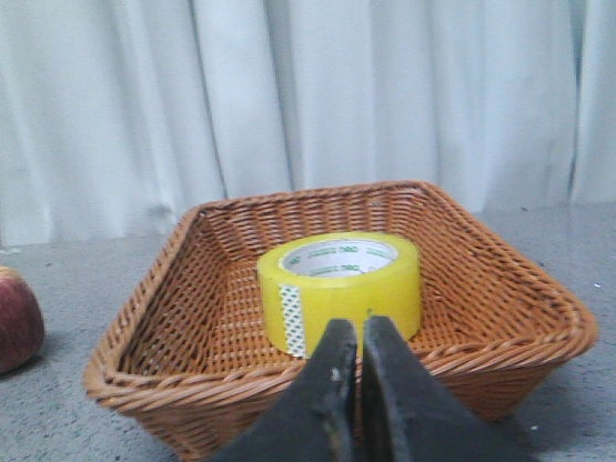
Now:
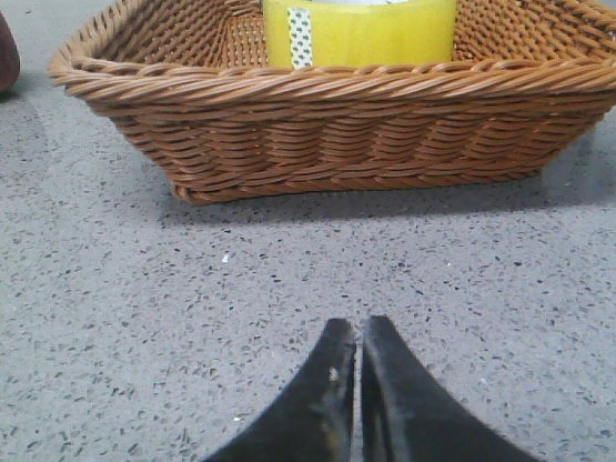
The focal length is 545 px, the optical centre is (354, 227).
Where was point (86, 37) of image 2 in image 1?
[113, 340]
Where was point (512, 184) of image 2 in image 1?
hidden
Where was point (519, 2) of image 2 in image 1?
[471, 252]
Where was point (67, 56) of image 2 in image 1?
[98, 364]
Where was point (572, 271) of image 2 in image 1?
out of view
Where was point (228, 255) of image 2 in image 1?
out of view
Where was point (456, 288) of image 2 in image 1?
out of view
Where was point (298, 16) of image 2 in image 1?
[288, 290]
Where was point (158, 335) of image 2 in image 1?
out of view
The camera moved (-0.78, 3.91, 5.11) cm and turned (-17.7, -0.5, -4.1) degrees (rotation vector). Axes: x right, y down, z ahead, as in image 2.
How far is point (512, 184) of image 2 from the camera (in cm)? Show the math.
Match in image 1: hidden, so can't triangulate
Estimated depth ≈ 26.0 cm
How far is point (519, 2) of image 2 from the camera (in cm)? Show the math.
Match in image 1: (471, 252)
Lens distortion: small
Without the rotation = (471, 252) rotated by (17.7, 0.5, 4.1) degrees = (484, 89)
Disparity in y = 89 - 2 = 87 px
Pixels from centre = 89 - 227 = -138 px
Depth = (focal length * move down - pixels from centre * move ahead) / disparity = (545 * 3.91 - (-138) * 5.11) / 87 = (2130.95 - (-705.18)) / 87 = 2836.13 / 87 = 32.6 cm
